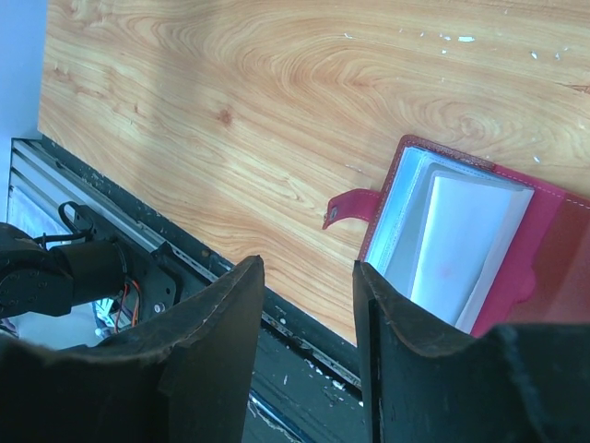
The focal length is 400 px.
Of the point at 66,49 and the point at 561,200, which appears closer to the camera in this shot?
the point at 561,200

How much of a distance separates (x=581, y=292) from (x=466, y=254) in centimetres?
5.6

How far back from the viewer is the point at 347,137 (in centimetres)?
26.9

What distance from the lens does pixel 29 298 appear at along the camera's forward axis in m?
0.34

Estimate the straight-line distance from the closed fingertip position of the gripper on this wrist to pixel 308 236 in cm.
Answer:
14.8

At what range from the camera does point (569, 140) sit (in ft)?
0.63

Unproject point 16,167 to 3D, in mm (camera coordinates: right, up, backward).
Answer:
(-408, 79, -604)

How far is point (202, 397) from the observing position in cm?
7.9

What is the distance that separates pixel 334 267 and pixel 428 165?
10.2 centimetres

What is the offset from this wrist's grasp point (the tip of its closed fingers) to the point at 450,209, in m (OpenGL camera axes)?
(0.070, 0.023, -0.036)

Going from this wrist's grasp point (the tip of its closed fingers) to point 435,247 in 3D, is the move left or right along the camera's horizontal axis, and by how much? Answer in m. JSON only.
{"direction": "right", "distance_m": 0.064}

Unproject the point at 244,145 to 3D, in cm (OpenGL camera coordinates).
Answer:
(-4.1, 6.2, -32.8)

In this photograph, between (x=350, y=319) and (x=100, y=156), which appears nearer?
(x=350, y=319)

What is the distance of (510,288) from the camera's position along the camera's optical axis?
0.20 metres

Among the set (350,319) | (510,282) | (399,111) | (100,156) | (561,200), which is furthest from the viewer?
(100,156)

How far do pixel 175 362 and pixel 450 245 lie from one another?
0.15 meters

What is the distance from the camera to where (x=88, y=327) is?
519 mm

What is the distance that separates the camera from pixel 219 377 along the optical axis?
0.09 meters

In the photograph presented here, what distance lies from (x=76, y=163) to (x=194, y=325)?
1.668 feet

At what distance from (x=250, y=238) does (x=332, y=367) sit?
0.401 ft

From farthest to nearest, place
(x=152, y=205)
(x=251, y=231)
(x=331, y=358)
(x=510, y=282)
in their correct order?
(x=152, y=205) → (x=251, y=231) → (x=331, y=358) → (x=510, y=282)

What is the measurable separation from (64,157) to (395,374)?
58.0cm

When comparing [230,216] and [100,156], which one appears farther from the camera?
[100,156]

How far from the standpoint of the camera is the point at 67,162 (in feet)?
1.75

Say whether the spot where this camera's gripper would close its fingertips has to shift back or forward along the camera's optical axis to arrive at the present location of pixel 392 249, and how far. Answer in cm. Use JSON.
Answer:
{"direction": "forward", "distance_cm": 9.5}

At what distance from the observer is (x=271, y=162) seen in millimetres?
312

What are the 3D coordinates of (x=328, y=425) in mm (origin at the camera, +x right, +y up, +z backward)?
(26, -157, -303)
